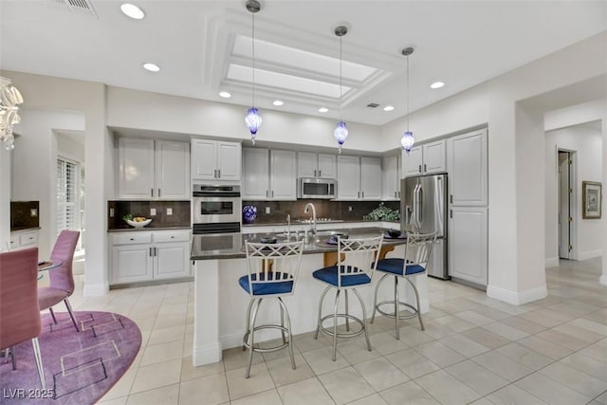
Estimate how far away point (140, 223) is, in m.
4.09
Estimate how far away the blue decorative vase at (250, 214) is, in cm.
485.2
